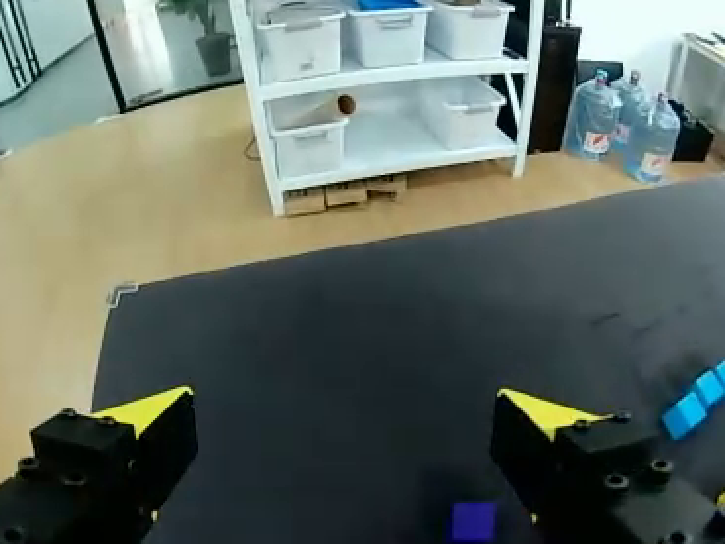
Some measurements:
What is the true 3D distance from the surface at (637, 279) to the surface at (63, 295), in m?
1.868 m
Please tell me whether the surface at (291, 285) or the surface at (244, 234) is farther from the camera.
the surface at (244, 234)
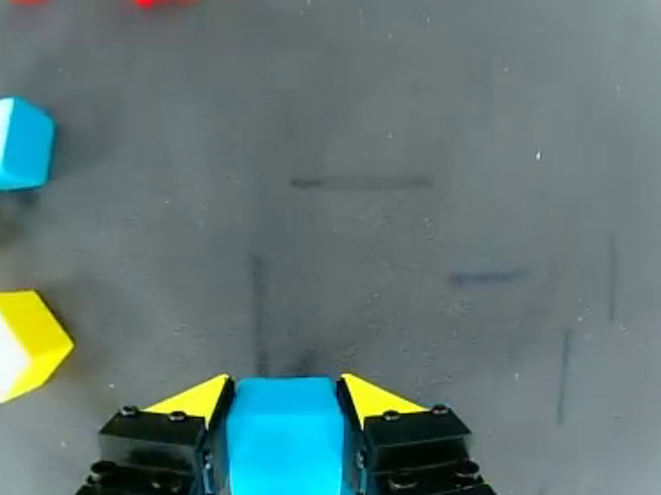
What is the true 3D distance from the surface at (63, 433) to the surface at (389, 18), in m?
0.226 m
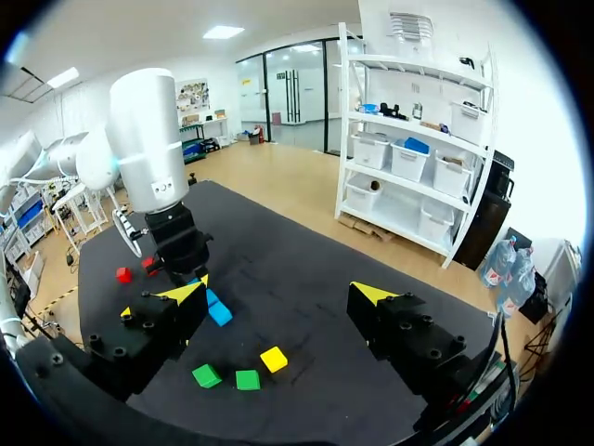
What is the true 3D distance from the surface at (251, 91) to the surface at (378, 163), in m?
3.810 m
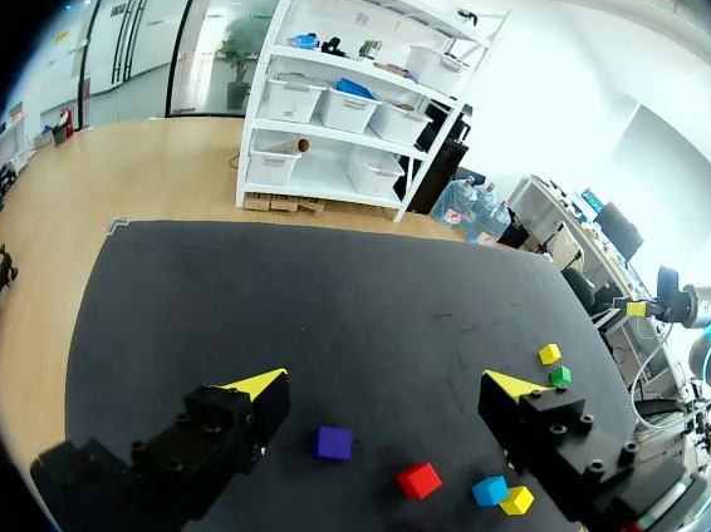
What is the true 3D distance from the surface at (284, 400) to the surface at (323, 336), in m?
0.211 m
